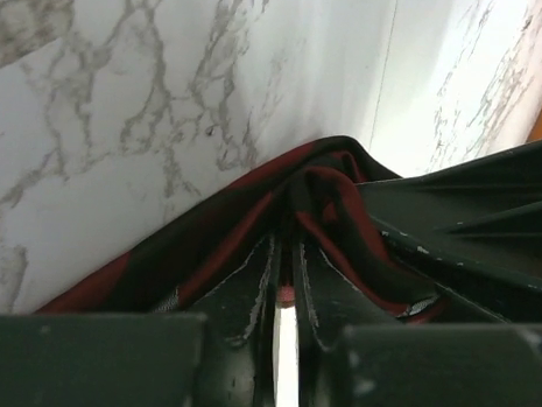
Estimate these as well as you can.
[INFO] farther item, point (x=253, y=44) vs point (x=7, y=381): point (x=253, y=44)
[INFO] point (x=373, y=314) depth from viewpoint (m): 0.08
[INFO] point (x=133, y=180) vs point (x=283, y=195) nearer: point (x=133, y=180)
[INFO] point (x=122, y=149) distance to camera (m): 0.09
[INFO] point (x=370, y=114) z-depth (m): 0.17
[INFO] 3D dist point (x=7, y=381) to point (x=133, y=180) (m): 0.07
